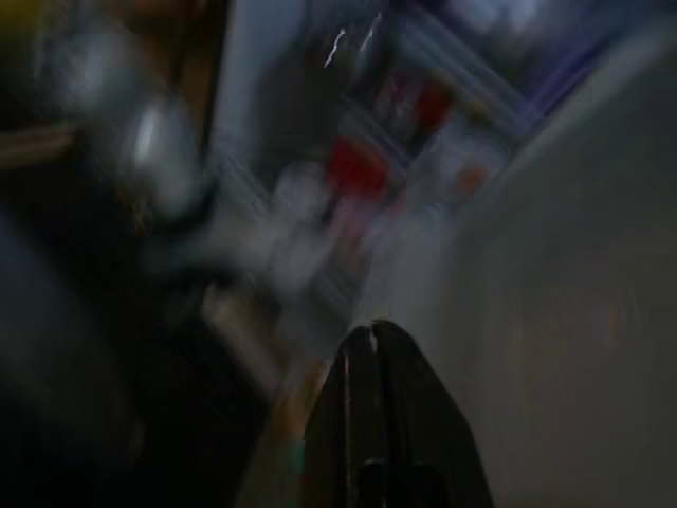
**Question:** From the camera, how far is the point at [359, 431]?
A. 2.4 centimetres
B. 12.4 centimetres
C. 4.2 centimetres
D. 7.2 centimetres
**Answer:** D

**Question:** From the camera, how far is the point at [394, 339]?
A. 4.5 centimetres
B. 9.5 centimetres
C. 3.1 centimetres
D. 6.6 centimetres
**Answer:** B

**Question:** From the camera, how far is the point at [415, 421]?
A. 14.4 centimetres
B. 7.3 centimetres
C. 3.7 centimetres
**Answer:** B

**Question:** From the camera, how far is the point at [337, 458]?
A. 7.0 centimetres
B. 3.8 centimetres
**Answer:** A

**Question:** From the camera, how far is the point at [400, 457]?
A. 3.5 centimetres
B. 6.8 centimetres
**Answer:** B

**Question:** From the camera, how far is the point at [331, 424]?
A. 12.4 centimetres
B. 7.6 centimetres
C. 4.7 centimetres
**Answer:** B

